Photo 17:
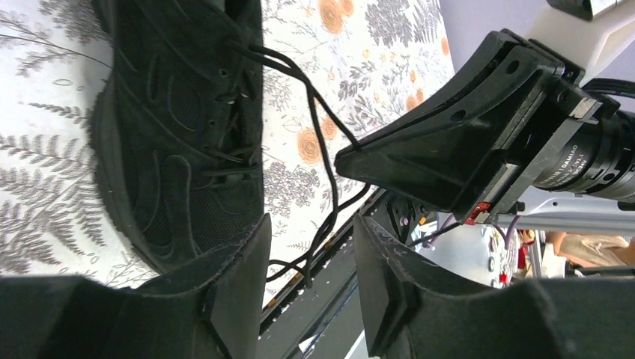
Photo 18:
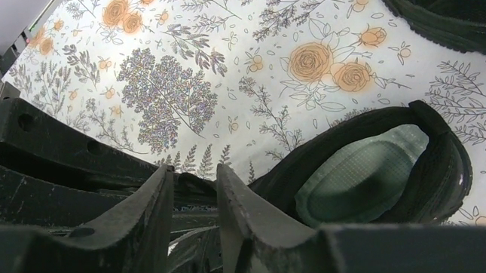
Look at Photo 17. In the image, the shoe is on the left.
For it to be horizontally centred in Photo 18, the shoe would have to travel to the left.
